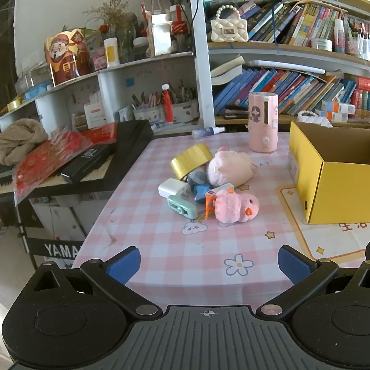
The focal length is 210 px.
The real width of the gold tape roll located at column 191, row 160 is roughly 4.3 centimeters.
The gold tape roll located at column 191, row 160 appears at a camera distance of 41.9 centimeters.
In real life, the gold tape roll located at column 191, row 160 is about 8.7 centimeters long.
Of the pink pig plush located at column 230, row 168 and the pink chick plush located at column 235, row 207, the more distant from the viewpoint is the pink pig plush.
